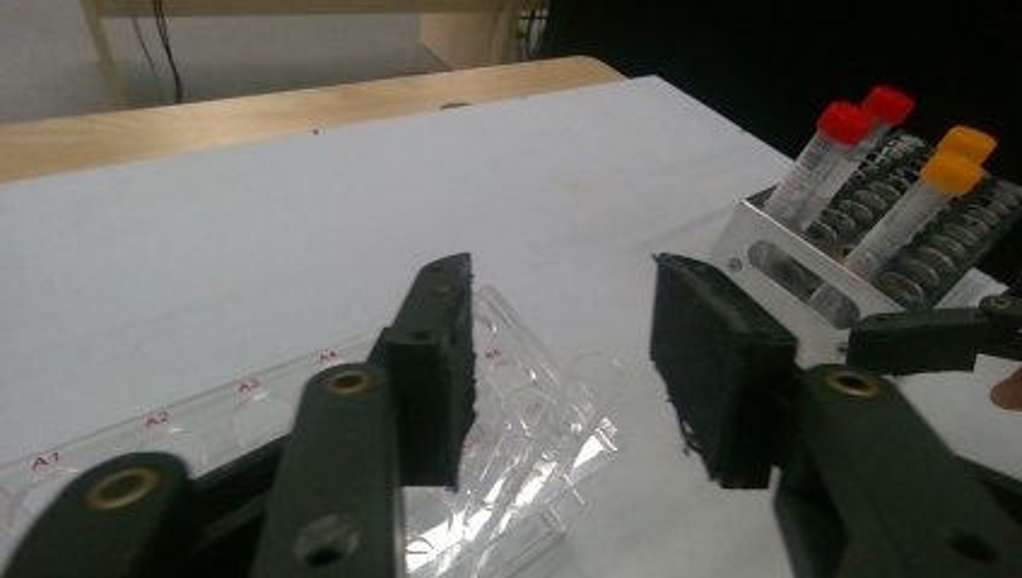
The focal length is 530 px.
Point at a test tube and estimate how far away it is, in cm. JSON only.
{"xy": [820, 172], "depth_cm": 26.3}
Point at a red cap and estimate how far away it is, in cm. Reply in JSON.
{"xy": [847, 124], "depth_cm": 24.1}
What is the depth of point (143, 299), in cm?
25.4
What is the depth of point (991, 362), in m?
0.34
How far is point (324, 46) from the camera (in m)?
2.02
